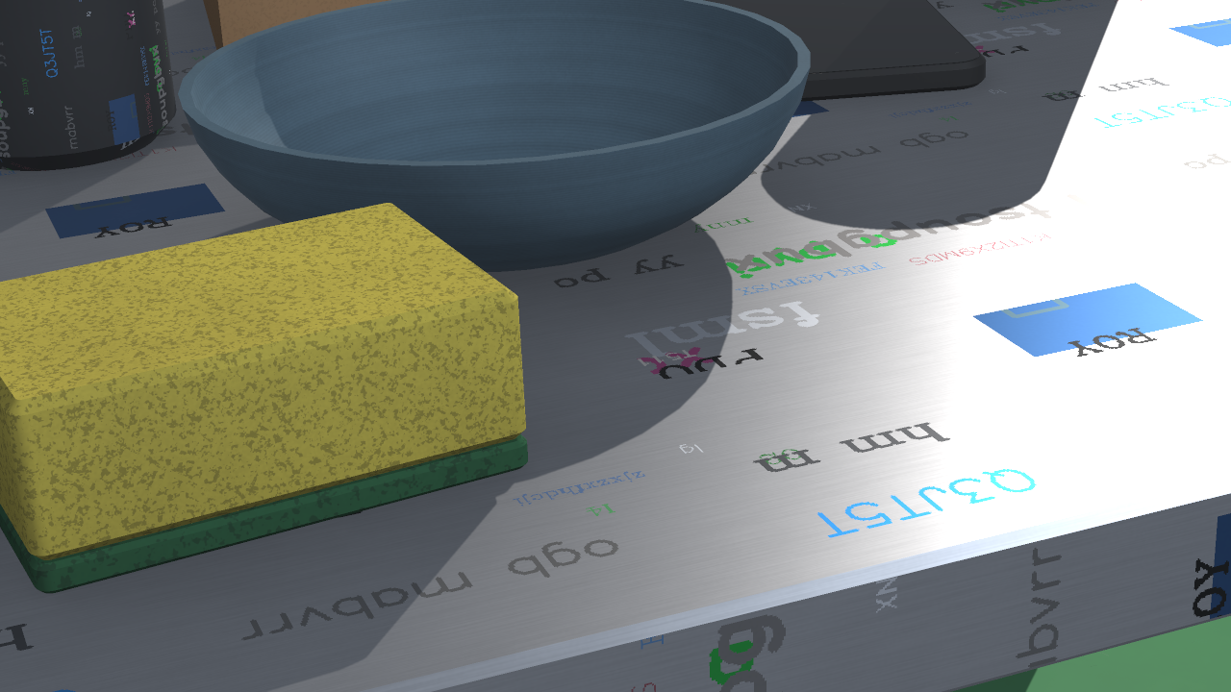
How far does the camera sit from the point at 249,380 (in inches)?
14.90

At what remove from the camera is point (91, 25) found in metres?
0.578

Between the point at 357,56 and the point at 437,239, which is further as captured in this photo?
the point at 357,56

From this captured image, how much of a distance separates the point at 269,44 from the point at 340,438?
0.652 feet

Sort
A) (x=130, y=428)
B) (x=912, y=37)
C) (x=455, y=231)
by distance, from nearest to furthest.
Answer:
(x=130, y=428), (x=455, y=231), (x=912, y=37)

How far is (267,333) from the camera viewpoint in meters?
0.384

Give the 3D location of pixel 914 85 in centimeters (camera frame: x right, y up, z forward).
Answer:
(8.6, 7.6, 62.5)

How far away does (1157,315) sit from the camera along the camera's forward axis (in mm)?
469

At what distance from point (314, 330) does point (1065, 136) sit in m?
0.271

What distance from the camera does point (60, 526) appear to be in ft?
1.217

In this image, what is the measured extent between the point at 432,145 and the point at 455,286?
18.0 centimetres

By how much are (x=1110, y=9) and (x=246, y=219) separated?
308mm

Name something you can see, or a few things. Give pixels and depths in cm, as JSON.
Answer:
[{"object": "sponge", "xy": [247, 390], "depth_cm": 37.9}]

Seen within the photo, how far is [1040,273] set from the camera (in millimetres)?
494

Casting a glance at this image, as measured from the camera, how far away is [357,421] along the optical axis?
0.391 m

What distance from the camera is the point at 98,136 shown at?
58.9 centimetres

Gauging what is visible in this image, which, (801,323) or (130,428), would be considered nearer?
(130,428)

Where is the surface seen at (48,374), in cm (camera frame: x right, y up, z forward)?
(-9.8, -0.5, 37.1)
